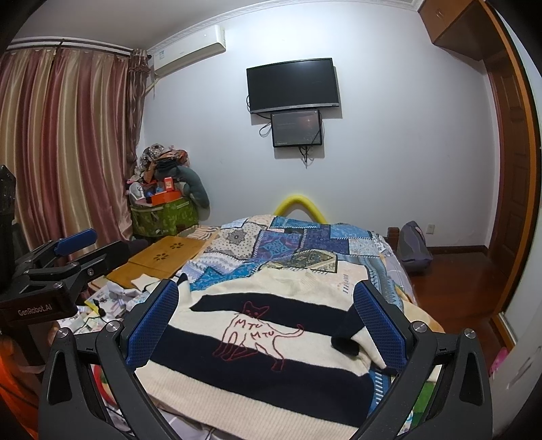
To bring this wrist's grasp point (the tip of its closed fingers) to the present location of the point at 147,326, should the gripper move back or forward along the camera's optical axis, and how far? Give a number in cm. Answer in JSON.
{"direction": "back", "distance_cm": 5.1}

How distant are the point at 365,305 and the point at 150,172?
6.913ft

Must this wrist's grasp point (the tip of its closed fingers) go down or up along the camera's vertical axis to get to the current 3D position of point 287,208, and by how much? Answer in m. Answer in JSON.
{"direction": "up", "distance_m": 0.177}

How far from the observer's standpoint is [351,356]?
28.7 centimetres

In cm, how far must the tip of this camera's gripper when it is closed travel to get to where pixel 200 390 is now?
23.0

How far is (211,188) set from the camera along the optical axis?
193.4 centimetres

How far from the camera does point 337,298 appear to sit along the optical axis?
444 mm

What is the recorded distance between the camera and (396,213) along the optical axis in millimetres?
1532

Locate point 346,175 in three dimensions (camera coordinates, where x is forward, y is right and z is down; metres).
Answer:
(1.563, 0.656, -0.403)

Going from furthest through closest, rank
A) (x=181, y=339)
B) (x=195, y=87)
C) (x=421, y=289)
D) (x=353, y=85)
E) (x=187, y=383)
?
1. (x=195, y=87)
2. (x=353, y=85)
3. (x=421, y=289)
4. (x=181, y=339)
5. (x=187, y=383)

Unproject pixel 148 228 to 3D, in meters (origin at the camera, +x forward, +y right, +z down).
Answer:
(1.714, -1.071, 0.033)

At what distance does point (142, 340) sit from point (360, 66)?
1.952 meters

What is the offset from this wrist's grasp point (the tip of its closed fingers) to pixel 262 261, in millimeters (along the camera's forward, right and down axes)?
(645, -10, 101)

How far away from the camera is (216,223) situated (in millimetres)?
2043

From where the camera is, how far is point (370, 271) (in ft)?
1.725

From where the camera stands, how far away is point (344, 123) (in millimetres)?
1427

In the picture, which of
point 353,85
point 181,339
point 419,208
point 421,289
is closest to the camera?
point 181,339

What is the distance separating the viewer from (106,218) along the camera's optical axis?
1.441 metres

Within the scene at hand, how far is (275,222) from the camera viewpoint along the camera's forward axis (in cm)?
108.0

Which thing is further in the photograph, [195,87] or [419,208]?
[195,87]

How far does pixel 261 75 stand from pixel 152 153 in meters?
1.231

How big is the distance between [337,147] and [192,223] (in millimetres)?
1470

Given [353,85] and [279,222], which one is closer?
[279,222]

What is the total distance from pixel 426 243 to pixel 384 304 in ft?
6.671

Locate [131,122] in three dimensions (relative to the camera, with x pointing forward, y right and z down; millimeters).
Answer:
(1696, -1416, -1095)

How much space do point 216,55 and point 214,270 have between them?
1.964 meters

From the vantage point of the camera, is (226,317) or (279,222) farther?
(279,222)
